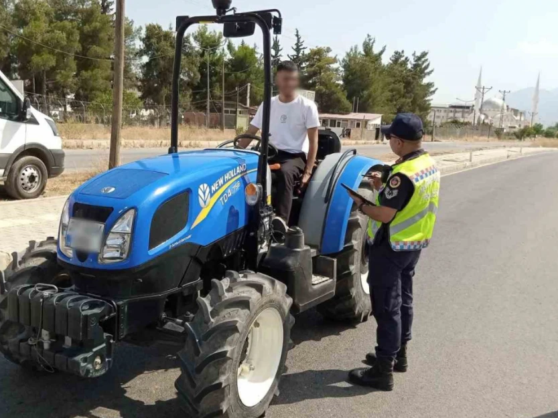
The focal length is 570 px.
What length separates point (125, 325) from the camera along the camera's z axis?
325 centimetres

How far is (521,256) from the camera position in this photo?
852cm

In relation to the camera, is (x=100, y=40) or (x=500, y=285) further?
(x=100, y=40)

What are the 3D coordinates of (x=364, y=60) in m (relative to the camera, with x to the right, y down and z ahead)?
(10.78, -18.93, 73.00)

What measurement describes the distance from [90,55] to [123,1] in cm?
3863

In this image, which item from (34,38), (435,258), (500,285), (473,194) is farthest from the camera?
(34,38)

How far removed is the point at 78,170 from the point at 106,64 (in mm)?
36078

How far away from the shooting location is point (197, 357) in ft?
9.95

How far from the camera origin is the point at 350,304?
16.5 ft

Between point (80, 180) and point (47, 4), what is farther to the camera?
point (47, 4)

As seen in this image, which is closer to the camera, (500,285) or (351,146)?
(500,285)

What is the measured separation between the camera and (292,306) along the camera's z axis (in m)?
3.98

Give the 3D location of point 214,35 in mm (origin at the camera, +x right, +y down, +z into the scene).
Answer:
(-6382, -17184, 56018)

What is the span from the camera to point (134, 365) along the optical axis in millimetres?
4105

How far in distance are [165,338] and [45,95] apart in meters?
44.7

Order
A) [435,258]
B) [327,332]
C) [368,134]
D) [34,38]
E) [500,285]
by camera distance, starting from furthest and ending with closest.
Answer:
[368,134], [34,38], [435,258], [500,285], [327,332]

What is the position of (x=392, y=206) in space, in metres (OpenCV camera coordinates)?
(0.77, -0.01, 3.91)

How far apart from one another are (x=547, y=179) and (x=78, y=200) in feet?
72.8

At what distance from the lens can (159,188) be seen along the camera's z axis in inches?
130

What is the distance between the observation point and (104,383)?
380 centimetres

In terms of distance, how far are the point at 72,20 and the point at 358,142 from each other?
27.9m

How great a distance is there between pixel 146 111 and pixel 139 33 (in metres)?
14.7

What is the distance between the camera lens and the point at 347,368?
438 cm
